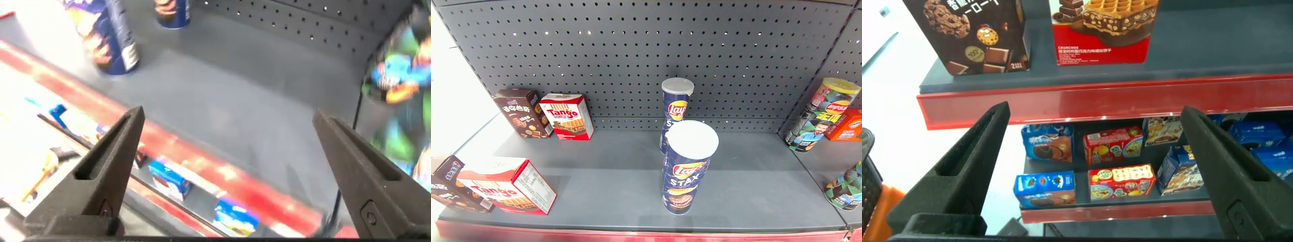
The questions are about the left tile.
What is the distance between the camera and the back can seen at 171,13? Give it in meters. 0.412m.
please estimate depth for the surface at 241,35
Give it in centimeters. 42.7cm.
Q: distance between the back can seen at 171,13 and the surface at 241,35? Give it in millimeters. 139mm.
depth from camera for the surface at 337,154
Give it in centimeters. 9.9cm.
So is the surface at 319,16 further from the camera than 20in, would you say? No.
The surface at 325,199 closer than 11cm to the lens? No.
